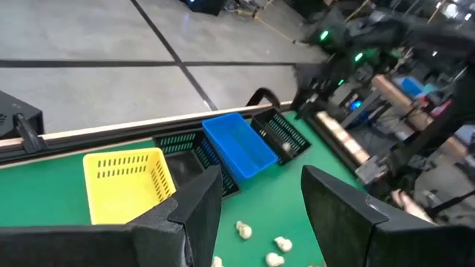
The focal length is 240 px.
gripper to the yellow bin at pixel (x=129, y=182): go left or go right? left
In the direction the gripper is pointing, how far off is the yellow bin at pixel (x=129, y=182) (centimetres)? 25.4 cm
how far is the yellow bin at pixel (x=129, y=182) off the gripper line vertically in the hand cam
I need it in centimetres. down by 15.3 cm
